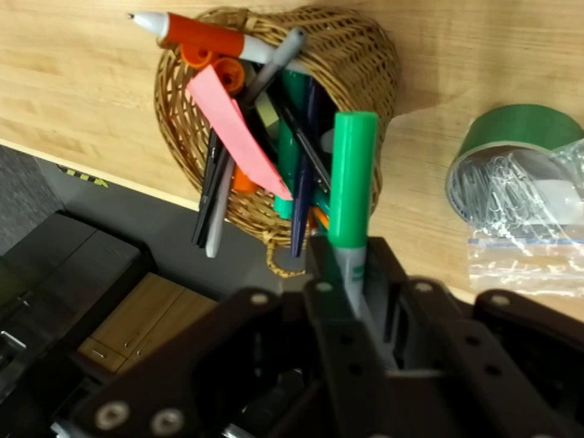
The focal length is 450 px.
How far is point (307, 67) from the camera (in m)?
0.235
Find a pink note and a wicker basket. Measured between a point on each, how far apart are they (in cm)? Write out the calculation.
Pink note: at (207, 92), depth ≈ 26.2 cm
Wicker basket: at (348, 56), depth ≈ 26.6 cm
Offset across the image ≈ 8.6 cm
Depth offset = 26.6 - 26.2 = 0.4 cm
Distance = √(offset across the image² + depth offset²) = √(8.6² + 0.4²) = 8.6 cm
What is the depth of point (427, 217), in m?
0.409
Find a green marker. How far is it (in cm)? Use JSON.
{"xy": [356, 126], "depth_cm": 14.5}
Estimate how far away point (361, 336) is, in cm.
9.7
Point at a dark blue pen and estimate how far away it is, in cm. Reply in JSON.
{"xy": [305, 174], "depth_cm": 27.8}
